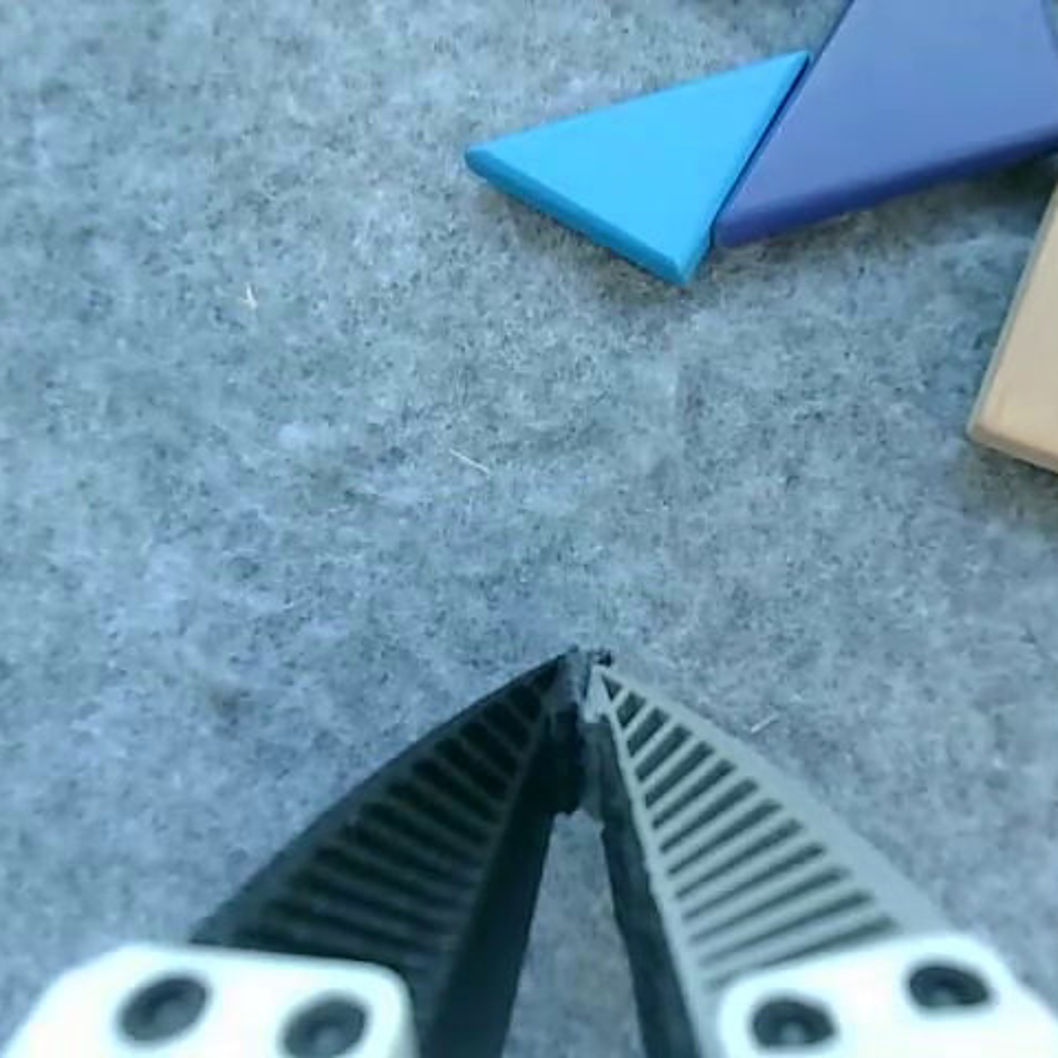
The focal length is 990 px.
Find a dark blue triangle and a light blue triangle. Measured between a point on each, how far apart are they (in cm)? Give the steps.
Dark blue triangle: pixel (915, 100), depth ≈ 12.5 cm
Light blue triangle: pixel (642, 164), depth ≈ 12.7 cm
Gap in the image plane ≈ 3.5 cm
Depth gap = 12.7 - 12.5 = 0.2 cm
Distance = √(gap in the image plane² + depth gap²) = √(3.5² + 0.2²) = 3.5 cm
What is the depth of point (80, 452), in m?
0.144
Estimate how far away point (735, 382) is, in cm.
13.3
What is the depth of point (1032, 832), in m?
0.124
